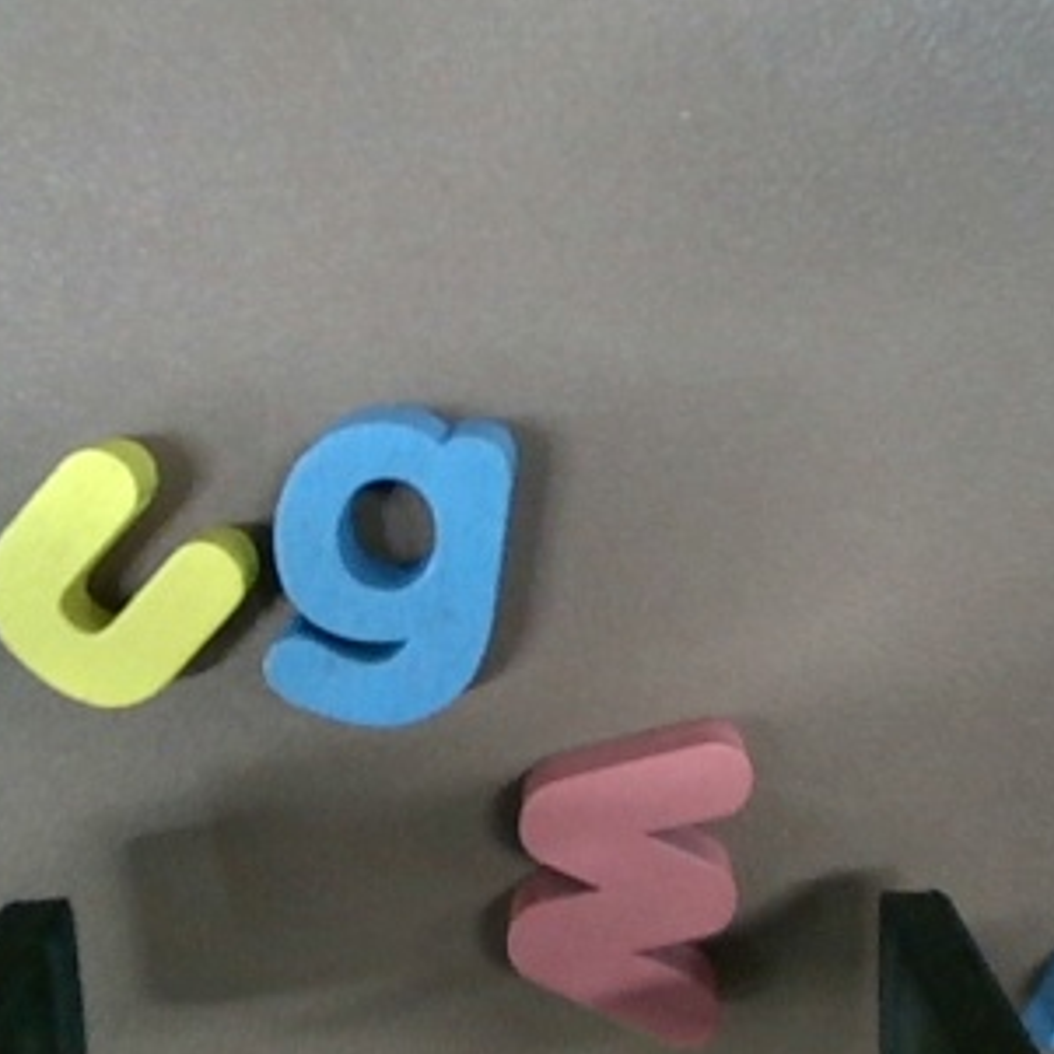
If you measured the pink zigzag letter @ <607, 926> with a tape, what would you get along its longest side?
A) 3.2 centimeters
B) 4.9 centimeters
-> A
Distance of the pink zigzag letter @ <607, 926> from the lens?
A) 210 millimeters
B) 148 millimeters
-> B
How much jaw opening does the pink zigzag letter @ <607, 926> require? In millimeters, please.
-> 21 millimeters
